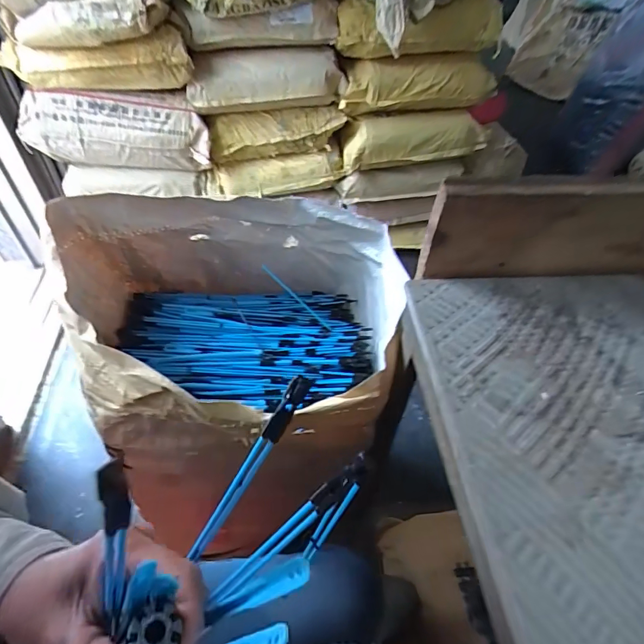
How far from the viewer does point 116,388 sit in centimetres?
43.0

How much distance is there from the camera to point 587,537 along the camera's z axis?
0.873ft

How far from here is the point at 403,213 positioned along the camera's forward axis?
1.417 meters

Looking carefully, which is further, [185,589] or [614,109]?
[614,109]

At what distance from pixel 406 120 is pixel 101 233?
38.27 inches

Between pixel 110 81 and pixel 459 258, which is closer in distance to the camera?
pixel 459 258

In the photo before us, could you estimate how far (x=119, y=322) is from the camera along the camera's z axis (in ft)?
2.113

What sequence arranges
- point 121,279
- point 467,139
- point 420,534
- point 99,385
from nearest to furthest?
point 99,385
point 121,279
point 420,534
point 467,139

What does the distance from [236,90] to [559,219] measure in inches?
40.23

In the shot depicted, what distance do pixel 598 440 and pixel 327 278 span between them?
0.460 metres

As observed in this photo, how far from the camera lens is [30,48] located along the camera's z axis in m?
0.957

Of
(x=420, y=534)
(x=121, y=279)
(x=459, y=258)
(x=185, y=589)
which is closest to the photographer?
(x=185, y=589)

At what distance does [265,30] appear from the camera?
104.8cm

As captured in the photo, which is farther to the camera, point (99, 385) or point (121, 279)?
point (121, 279)

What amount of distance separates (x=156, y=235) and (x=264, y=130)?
2.457 ft

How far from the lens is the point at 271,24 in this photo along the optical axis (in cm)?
103.7

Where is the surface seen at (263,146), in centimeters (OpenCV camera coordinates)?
(-17.0, -50.5, 123.3)

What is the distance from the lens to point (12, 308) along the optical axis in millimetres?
1872

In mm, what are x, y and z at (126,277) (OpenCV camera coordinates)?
(-305, -69, 666)

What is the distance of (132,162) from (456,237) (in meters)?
1.109

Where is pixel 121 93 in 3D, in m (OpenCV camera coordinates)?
(-0.493, -0.563, 1.055)

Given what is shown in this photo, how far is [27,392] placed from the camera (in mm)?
1951

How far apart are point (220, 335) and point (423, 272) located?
0.301 m
